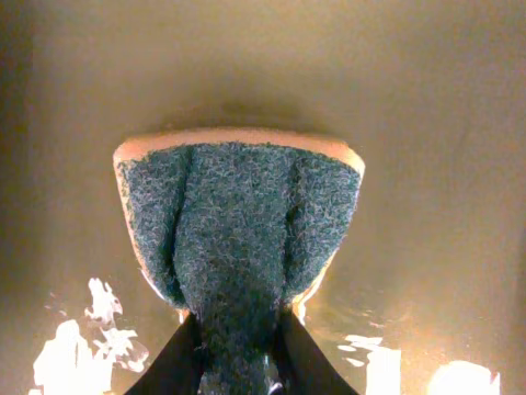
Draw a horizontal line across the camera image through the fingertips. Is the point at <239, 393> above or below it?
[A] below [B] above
A
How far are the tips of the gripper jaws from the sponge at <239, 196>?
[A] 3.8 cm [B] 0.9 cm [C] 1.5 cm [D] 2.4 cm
A
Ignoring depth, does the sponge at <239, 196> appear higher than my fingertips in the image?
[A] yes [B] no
A
